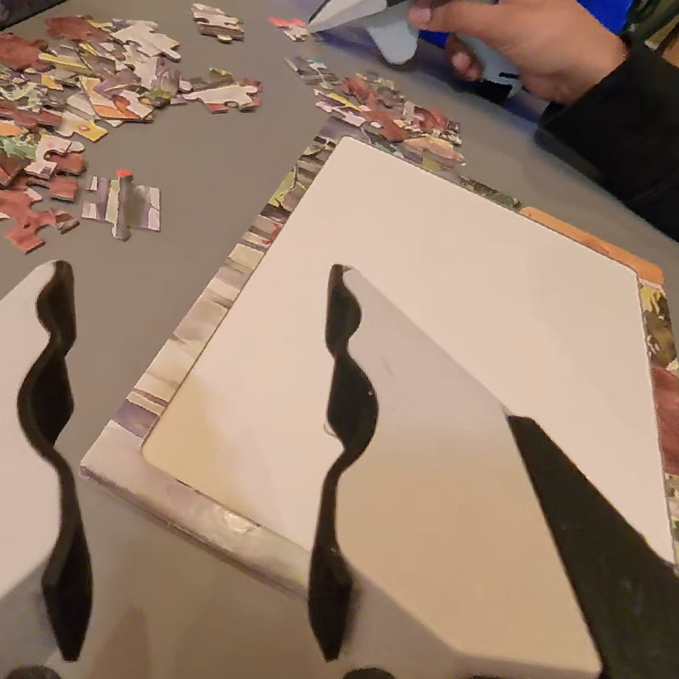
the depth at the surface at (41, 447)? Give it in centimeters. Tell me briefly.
The depth of the surface at (41, 447) is 8.2 centimeters.
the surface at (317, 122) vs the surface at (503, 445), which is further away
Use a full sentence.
Checking the surface at (317, 122) against the surface at (503, 445), the farther from the camera turns out to be the surface at (317, 122).
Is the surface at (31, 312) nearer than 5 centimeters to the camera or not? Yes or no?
No.
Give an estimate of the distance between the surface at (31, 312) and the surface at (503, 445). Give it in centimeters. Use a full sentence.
distance from the surface at (31, 312) to the surface at (503, 445) is roughly 7.8 centimeters
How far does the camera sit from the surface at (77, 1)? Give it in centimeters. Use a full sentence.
Looking through the camera, the surface at (77, 1) is about 39.5 centimeters away.
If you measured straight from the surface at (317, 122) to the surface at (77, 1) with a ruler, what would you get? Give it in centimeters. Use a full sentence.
The segment joining the surface at (317, 122) and the surface at (77, 1) has a length of 17.7 centimeters.
